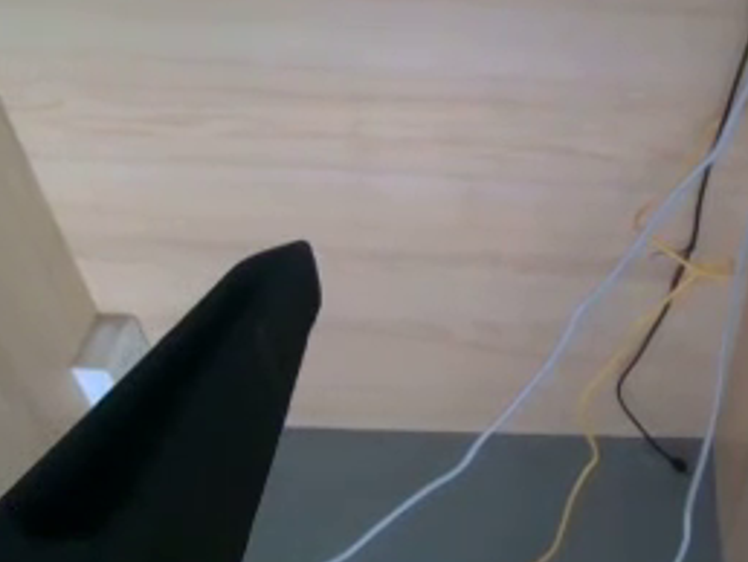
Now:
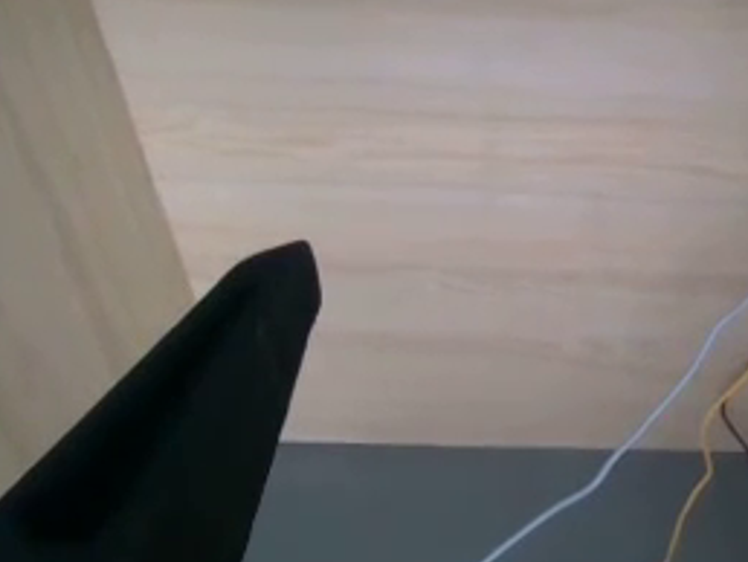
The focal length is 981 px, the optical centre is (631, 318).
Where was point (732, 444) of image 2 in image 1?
[629, 429]
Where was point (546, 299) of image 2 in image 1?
[431, 281]
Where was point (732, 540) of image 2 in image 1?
[627, 525]
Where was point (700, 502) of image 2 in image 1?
[588, 486]
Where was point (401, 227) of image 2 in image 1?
[278, 207]
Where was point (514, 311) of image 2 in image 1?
[400, 292]
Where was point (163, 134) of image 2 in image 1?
[32, 112]
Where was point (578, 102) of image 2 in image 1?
[437, 82]
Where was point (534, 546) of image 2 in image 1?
[429, 527]
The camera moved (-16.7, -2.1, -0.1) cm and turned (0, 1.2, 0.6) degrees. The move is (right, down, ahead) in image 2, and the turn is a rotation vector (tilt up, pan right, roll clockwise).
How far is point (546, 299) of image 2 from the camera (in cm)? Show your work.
Same point in image 1: (431, 281)
Lens distortion: small
With the camera's turn undone = (431, 281) rotated by (0, -1.2, -0.6) degrees = (409, 283)
Parallax in x = 409 - 546 = -137 px
Pixels from centre = 409 - 631 = -222 px
Depth = (focal length × move right - pixels from centre × move ahead) / parallax = (981 × (-16.7) - (-222) × (-0.1)) / (-137) = (-16382.7 - 22.2) / (-137) = -16404.9 / (-137) = 119.7 cm
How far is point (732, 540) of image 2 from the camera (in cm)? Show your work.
Same point in image 1: (627, 525)
Lens distortion: small
With the camera's turn undone = (627, 525) rotated by (0, -1.2, -0.6) degrees = (609, 525)
Parallax in x = 609 - 732 = -123 px
Pixels from centre = 609 - 631 = -22 px
Depth = (focal length × move right - pixels from centre × move ahead) / parallax = (981 × (-16.7) - (-22) × (-0.1)) / (-123) = (-16382.7 - 2.2) / (-123) = -16384.9 / (-123) = 133.2 cm
